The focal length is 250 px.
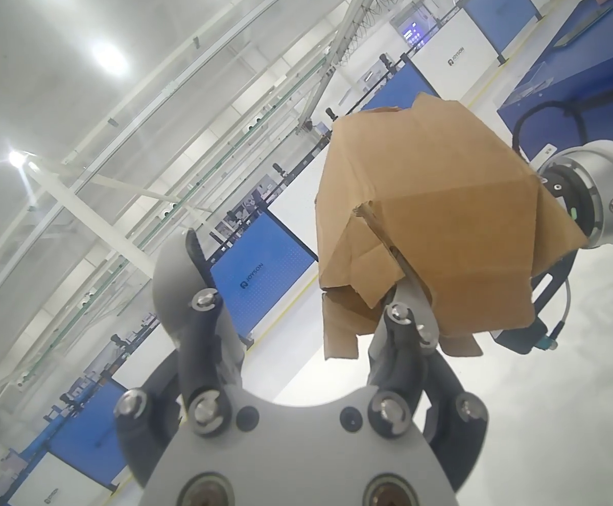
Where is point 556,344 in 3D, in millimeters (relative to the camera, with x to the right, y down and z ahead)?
(226, 83, 208)

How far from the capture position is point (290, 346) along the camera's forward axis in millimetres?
2677

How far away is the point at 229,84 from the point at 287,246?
12.768 feet

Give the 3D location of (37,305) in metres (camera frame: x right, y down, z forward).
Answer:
(-5.532, 1.096, 4.572)

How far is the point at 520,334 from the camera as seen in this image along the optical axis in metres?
0.207

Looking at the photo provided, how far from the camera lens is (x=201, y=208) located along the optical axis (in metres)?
5.733

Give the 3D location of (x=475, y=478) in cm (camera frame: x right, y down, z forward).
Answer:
(19.5, 25.9, 26.2)

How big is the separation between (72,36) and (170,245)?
4732mm

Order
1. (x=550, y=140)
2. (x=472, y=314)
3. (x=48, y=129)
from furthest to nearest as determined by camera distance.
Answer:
(x=48, y=129) → (x=550, y=140) → (x=472, y=314)

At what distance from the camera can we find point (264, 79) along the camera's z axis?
542.8 cm

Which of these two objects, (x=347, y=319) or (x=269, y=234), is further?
(x=269, y=234)

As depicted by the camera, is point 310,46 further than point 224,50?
Yes

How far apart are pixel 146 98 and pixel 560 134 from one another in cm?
517.3

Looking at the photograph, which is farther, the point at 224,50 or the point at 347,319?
the point at 224,50

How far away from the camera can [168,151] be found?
4978 millimetres

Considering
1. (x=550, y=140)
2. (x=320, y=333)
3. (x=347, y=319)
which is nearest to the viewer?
(x=347, y=319)

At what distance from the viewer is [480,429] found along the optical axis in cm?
6.7

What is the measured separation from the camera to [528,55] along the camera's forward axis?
113.47 inches

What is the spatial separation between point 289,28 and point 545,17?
174.76 inches

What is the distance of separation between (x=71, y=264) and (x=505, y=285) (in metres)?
6.509

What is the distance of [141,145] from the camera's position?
4.434 metres

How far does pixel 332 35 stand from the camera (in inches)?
208.15

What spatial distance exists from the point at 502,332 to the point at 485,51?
4.891 metres
